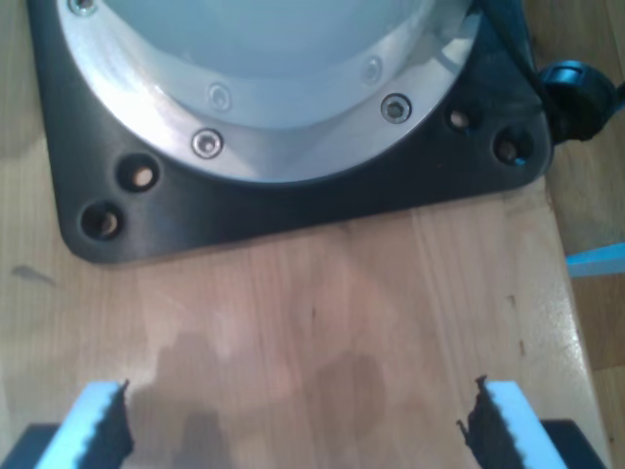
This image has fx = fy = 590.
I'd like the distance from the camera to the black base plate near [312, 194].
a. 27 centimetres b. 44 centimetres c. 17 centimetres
c. 17 centimetres
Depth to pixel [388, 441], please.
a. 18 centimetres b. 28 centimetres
a. 18 centimetres
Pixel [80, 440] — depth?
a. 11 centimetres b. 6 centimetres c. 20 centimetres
a. 11 centimetres
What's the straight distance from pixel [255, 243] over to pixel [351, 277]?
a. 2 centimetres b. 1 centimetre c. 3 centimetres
c. 3 centimetres
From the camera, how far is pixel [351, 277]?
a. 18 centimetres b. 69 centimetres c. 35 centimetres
a. 18 centimetres
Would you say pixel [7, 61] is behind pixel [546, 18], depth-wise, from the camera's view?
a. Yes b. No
b. No
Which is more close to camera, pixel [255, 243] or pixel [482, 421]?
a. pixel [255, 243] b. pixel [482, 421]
b. pixel [482, 421]
